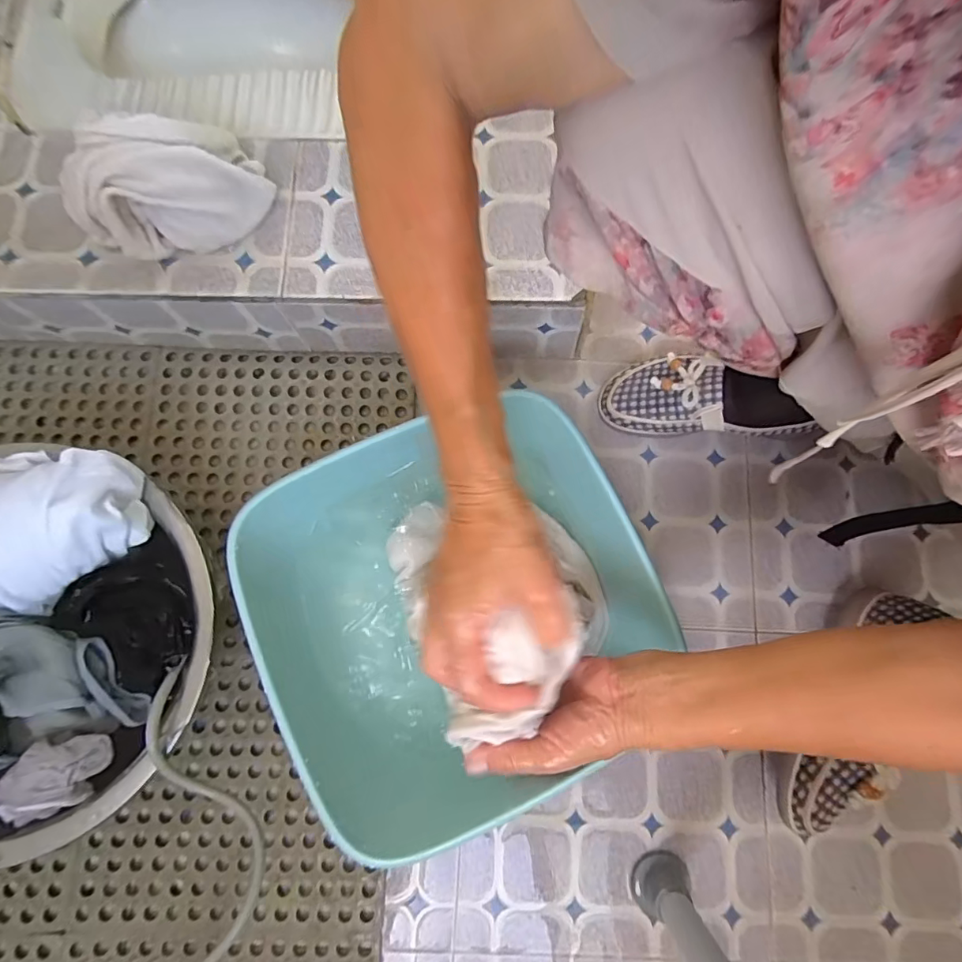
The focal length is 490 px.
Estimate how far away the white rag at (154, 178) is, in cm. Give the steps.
Edge pixels: (60, 186), (276, 186)
Physical size: about 18.9 cm
Size in the image = 276 - 60 = 216 px
Depth = focal length * physical size / size in the image = 490 * 18.9 / 216 = 42.9 cm
